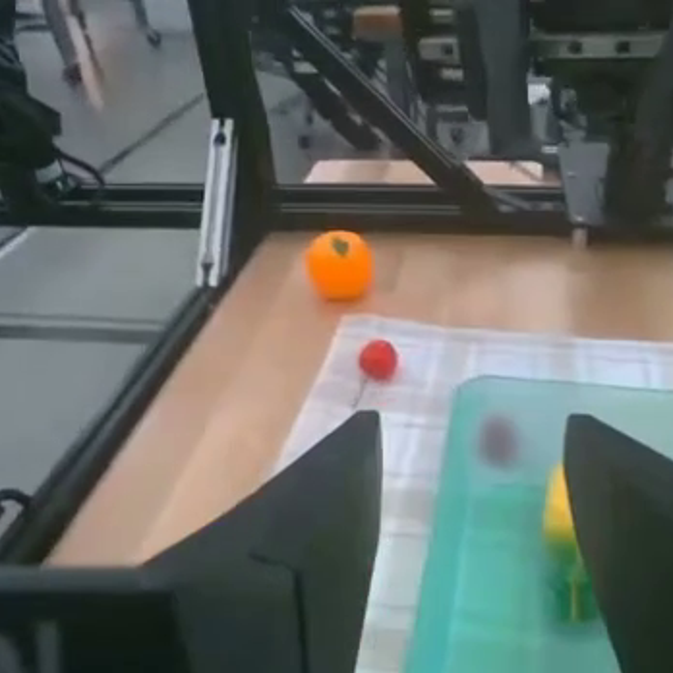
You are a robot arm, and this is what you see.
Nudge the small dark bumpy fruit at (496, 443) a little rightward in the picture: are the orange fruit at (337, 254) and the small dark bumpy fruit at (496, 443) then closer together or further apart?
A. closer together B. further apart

B

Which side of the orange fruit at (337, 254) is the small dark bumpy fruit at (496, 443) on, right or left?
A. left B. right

B

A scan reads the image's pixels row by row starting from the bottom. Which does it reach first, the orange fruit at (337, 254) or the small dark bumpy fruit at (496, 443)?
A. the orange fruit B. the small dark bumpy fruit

B

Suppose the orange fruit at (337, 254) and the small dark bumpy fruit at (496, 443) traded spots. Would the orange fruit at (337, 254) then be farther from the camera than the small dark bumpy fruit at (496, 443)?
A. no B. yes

A

